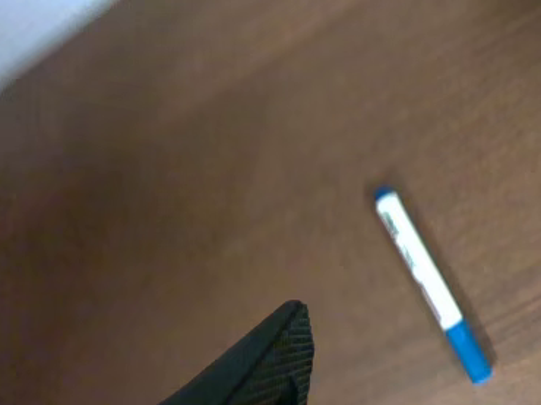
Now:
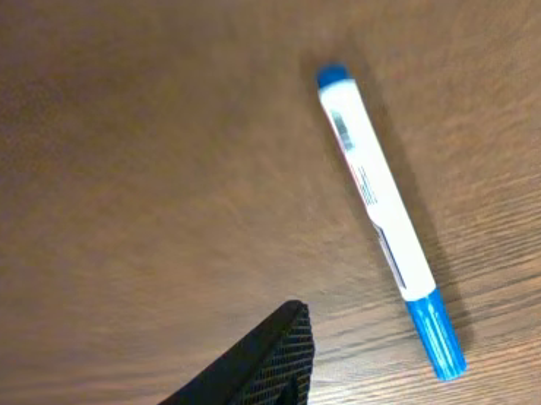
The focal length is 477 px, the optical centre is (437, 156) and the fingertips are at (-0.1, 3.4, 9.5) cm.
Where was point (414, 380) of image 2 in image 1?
[460, 393]
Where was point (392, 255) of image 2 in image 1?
[431, 299]
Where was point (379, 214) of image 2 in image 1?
[419, 273]
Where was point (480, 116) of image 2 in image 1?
[474, 202]
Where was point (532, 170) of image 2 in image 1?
[512, 231]
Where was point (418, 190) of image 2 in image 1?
[443, 256]
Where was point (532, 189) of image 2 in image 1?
[515, 244]
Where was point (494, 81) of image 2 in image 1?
[479, 179]
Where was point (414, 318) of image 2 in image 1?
[452, 343]
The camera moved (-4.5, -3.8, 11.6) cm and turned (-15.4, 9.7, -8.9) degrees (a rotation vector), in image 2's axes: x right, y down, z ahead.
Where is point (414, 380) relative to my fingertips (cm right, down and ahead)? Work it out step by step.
In image 1: (460, 393)
Lens distortion: small
Without the rotation = (460, 393) rotated by (15.4, -9.7, 8.9) degrees = (356, 245)
Shift in y = 245 − 380 = -135 px
Pixels from centre = 245 − 156 = 89 px
Depth = (focal length × move down − pixels from centre × move ahead) / shift = (477 × (-3.8) − 89 × 11.6) / (-135) = (-1812.6 − 1032.4) / (-135) = -2845 / (-135) = 21.1 cm
Right of the camera = (x − centre x) × depth / focal length = (414 − 437) × 21.1 / 477 = -1.0 cm
Down from the camera = (y − centre y) × depth / focal length = (380 − 156) × 21.1 / 477 = 9.9 cm
Offset = (right, down, depth) − fingertips = (-1.0, 9.9, 21.1) − (-0.1, 3.4, 9.5) = (-0.9, 6.5, 11.6) cm
Is that point where the fingertips would close? no
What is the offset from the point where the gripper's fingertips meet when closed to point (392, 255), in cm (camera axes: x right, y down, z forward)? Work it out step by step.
In image 1: (431, 299)
Lens distortion: small
Without the rotation = (431, 299) rotated by (15.4, -9.7, 8.9) degrees = (339, 160)
Shift in y = 160 − 255 = -95 px
Pixels from centre = 160 − 156 = 4 px
Depth = (focal length × move down − pixels from centre × move ahead) / shift = (477 × (-3.8) − 4 × 11.6) / (-95) = (-1812.6 − 46.4) / (-95) = -1859 / (-95) = 19.6 cm
Right of the camera = (x − centre x) × depth / focal length = (392 − 437) × 19.6 / 477 = -1.8 cm
Down from the camera = (y − centre y) × depth / focal length = (255 − 156) × 19.6 / 477 = 4.1 cm
Offset = (right, down, depth) − fingertips = (-1.8, 4.1, 19.6) − (-0.1, 3.4, 9.5) = (-1.7, 0.7, 10.1) cm
Is that point where the fingertips would close? no
